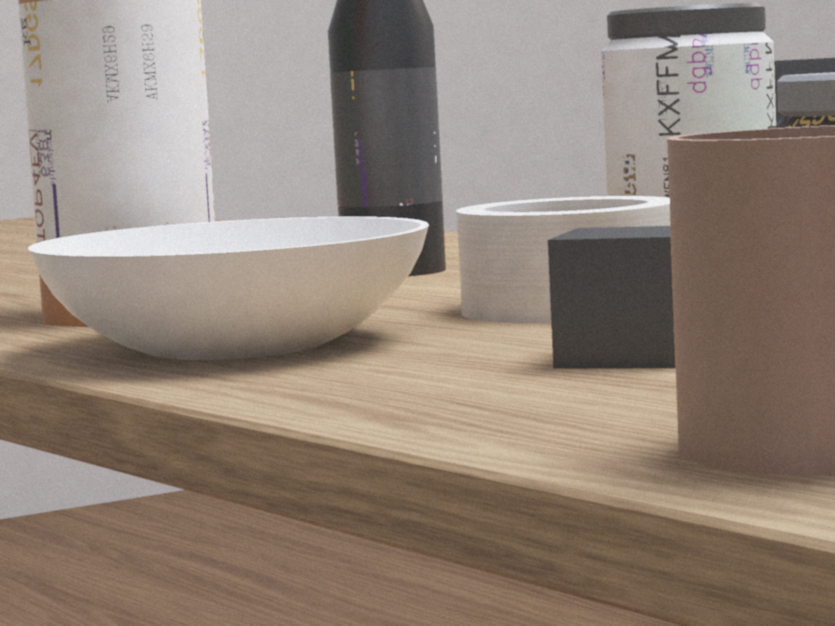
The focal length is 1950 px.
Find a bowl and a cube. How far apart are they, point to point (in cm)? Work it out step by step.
Bowl: pixel (231, 284), depth ≈ 75.1 cm
Cube: pixel (611, 298), depth ≈ 71.7 cm
Offset in the image plane ≈ 14.3 cm
Depth offset = 75.1 - 71.7 = 3.4 cm
Total distance = sqrt(offset in the image plane^2 + depth offset^2) = sqrt(14.3^2 + 3.4^2) = 14.7 cm
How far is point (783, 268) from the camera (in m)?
0.516
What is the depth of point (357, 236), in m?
0.887
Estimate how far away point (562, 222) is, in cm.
85.0
